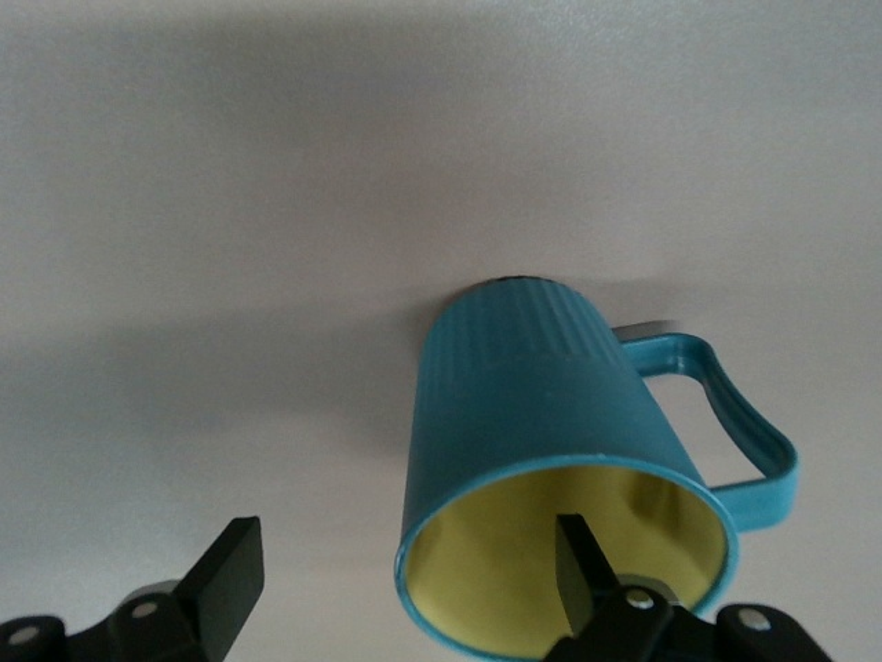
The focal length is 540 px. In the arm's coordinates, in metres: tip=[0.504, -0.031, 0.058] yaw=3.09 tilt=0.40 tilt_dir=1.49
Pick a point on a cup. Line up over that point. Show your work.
Cup: pixel (560, 477)
Going straight down, the gripper lands at: (409, 527)
Offset right in the image ≈ 0.052 m
Offset up in the image ≈ -0.007 m, after correcting for the viewing angle (in raw pixels, the point is above the landing spot)
Image right, in the arm's axes = (cos(yaw), sin(yaw)) = (cos(3.09), sin(3.09)) = (-0.999, 0.052)
Image up, in the arm's axes = (-sin(yaw), cos(yaw)) = (-0.052, -0.999)
Move = offset right × image right + offset up × image up = 0.052 × (-0.999, 0.052) + (-0.007) × (-0.052, -0.999) = (-0.052, 0.010) m
Target = tip + move = (0.504, -0.031) + (-0.052, 0.010) = (0.452, -0.021) m
Length of the move = √((-0.052)² + 0.010²) = 0.053 m
Lined up already (within 0.02 m)? 0.053 ≥ 0.02, so no
